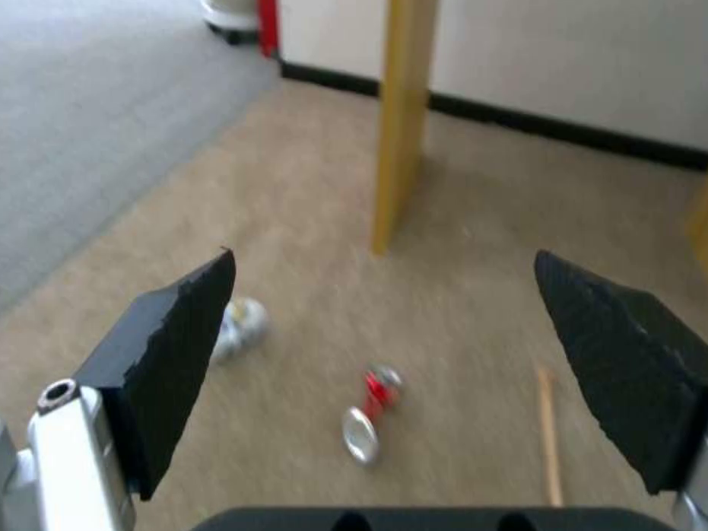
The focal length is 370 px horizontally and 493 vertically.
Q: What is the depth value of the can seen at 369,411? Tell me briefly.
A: Around 0.526 metres.
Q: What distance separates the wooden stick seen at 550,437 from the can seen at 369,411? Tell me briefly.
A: Straight line: 0.256 metres.
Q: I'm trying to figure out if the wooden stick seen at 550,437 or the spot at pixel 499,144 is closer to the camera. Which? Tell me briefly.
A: The wooden stick seen at 550,437 is nearer the lens.
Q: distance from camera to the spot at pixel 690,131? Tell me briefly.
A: About 1.000 metres.
